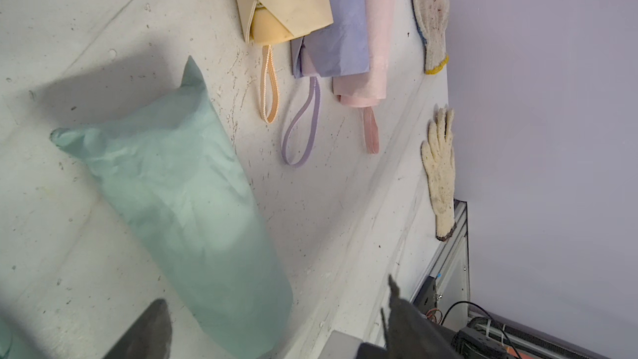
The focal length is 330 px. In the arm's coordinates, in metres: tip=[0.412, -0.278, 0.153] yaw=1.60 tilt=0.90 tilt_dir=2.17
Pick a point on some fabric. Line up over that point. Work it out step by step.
Fabric: pixel (160, 158)
Going straight down, the gripper lands at: (112, 221)
Error right in the image ≈ 0.007 m
Error up in the image ≈ 0.036 m
Image right, in the arm's axes = (cos(yaw), sin(yaw)) = (cos(1.60), sin(1.60)) = (-0.029, 1.000)
Image up, in the arm's axes = (-sin(yaw), cos(yaw)) = (-1.000, -0.029)
Move = error right * image right + error up * image up = 0.007 * (-0.029, 1.000) + 0.036 * (-1.000, -0.029) = (-0.036, 0.006) m
Goal = tip + move = (0.412, -0.278) + (-0.036, 0.006) = (0.376, -0.272) m
Length of the move = sqrt((-0.036)^2 + 0.006^2) = 0.036 m
Lined up already (within 0.02 m)? 0.036 >= 0.02, so no
